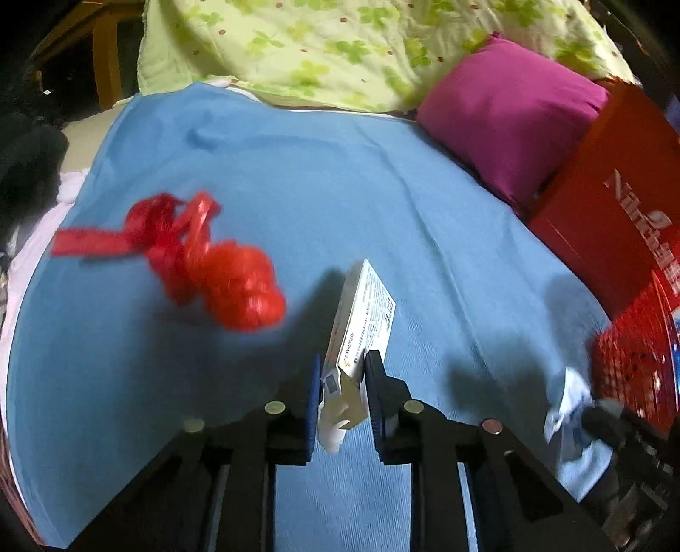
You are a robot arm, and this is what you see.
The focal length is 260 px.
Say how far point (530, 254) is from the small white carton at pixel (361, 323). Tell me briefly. About 30.6 centimeters.
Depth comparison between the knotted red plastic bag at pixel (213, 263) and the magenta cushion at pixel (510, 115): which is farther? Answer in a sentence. I think the magenta cushion.
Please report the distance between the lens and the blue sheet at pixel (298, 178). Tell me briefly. 29.4 centimeters from the camera.
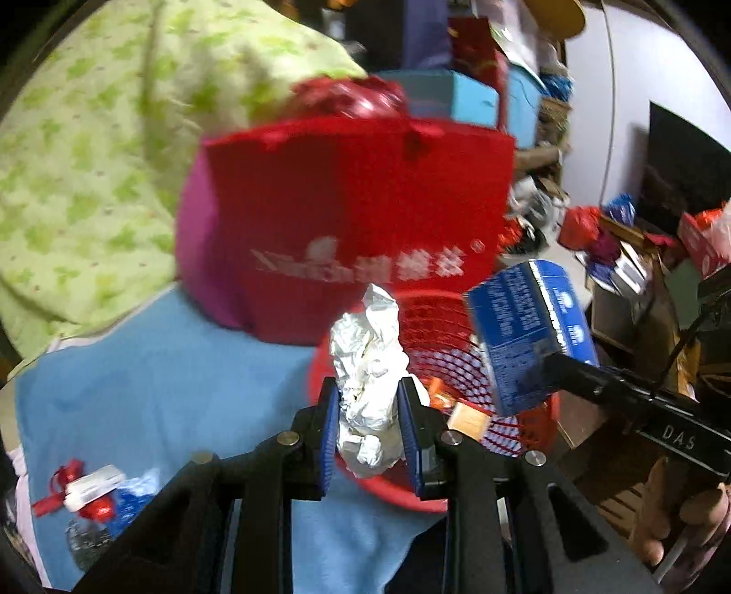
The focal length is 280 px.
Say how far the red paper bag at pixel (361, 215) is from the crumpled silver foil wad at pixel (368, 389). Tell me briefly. About 17.7 centimeters.
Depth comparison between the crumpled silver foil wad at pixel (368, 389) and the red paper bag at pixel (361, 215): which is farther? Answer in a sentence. I think the red paper bag.
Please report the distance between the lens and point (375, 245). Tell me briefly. 26.7 centimeters from the camera.
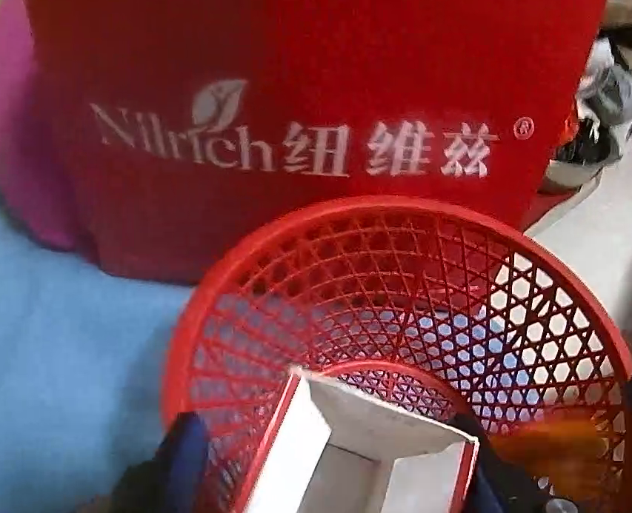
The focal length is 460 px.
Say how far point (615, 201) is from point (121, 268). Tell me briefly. About 142.8 centimeters.
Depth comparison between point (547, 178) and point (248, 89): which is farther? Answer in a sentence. I think point (547, 178).
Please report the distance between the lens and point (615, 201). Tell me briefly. 122.3 centimeters from the camera.
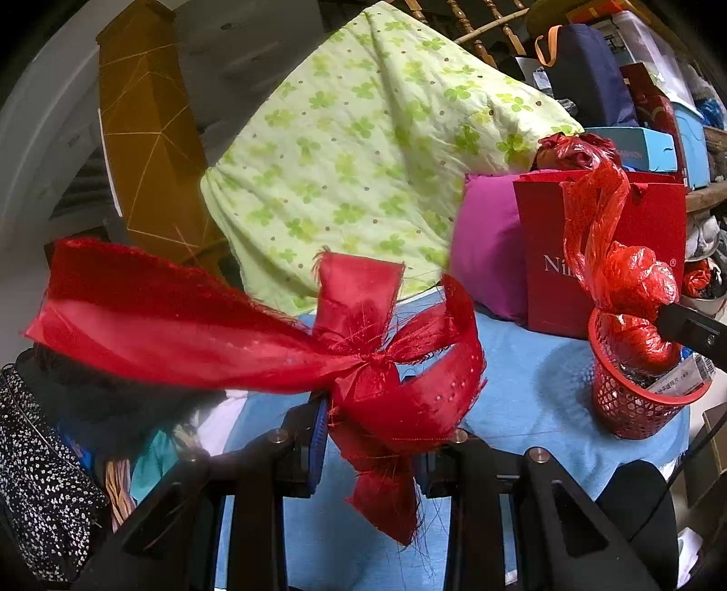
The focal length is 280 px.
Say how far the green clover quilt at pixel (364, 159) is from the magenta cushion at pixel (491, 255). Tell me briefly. About 72.2 centimeters.
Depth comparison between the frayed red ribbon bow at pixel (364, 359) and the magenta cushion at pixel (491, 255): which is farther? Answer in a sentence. I think the magenta cushion.
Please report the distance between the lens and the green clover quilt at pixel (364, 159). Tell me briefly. 103.0 centimeters from the camera.
